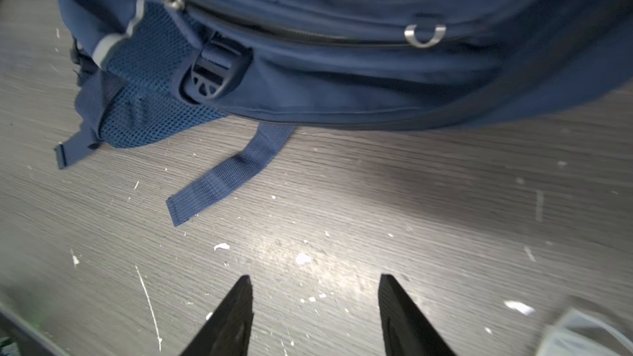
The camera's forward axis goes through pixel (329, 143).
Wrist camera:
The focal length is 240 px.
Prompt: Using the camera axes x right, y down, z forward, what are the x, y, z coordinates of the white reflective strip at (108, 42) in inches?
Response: (-6.0, -2.9, 6.8)

